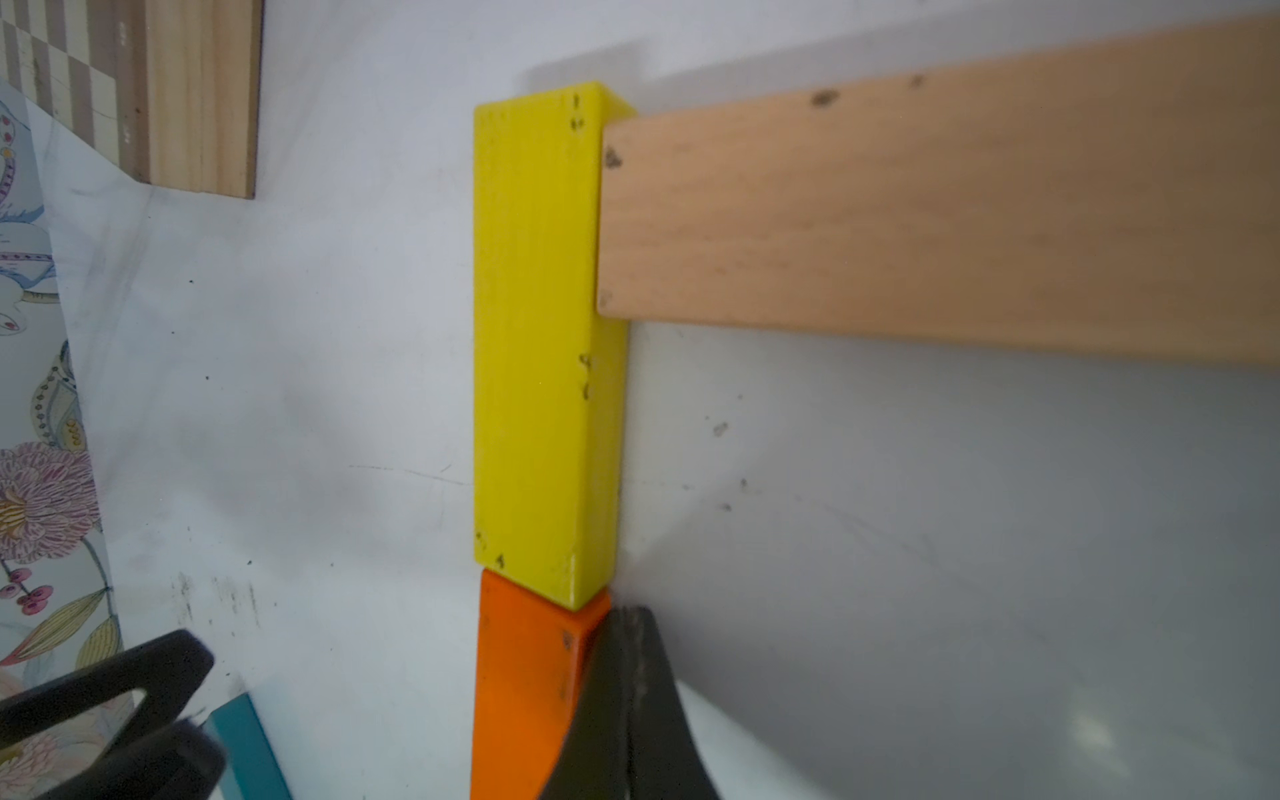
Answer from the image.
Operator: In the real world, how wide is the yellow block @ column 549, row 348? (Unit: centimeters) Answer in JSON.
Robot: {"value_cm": 3.0}
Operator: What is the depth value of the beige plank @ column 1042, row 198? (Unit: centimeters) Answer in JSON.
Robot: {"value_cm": 4.7}
